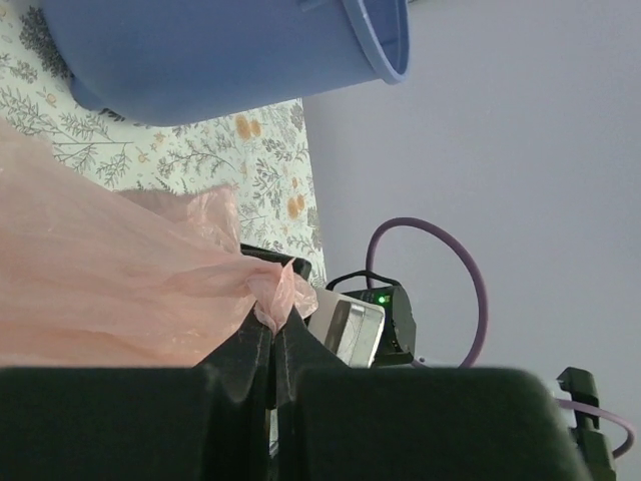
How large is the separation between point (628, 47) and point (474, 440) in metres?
0.908

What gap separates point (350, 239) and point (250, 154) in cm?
34.8

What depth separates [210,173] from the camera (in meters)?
0.557

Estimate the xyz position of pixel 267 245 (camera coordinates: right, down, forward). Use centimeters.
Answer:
(-8.4, 0.7, 67.4)

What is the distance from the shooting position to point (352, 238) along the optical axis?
93.1 cm

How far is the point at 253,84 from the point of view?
0.337m

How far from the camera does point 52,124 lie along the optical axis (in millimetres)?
352

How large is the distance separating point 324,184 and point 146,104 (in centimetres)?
59.8

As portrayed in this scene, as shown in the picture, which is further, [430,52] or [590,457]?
[430,52]

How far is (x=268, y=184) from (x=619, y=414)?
72.0cm

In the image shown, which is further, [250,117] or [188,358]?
[250,117]

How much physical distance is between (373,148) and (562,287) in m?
0.431

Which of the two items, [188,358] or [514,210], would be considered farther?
[514,210]

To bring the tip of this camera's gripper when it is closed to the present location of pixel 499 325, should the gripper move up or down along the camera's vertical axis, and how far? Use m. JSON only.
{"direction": "down", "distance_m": 0.139}

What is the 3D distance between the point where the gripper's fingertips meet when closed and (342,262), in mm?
798

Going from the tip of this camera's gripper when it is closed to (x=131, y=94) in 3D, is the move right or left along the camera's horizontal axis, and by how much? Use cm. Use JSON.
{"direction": "left", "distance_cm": 14.6}

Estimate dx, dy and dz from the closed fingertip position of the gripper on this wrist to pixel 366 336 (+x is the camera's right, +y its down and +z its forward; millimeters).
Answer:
(43, 38, 118)

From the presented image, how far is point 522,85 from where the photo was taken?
79.1 cm

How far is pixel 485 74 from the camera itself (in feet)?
2.663

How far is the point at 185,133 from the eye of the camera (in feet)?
1.707

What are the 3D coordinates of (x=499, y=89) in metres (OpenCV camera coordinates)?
(0.320, -0.272, 0.806)

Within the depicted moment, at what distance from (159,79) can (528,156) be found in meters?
0.677

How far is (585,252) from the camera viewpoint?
77.8 cm

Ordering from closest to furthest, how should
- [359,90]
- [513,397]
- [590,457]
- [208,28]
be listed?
[513,397], [208,28], [590,457], [359,90]

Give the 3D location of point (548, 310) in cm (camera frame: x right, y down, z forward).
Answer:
(40.7, 12.5, 80.6)

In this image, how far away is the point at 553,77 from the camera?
77.4cm

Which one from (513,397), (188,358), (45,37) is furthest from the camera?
(45,37)
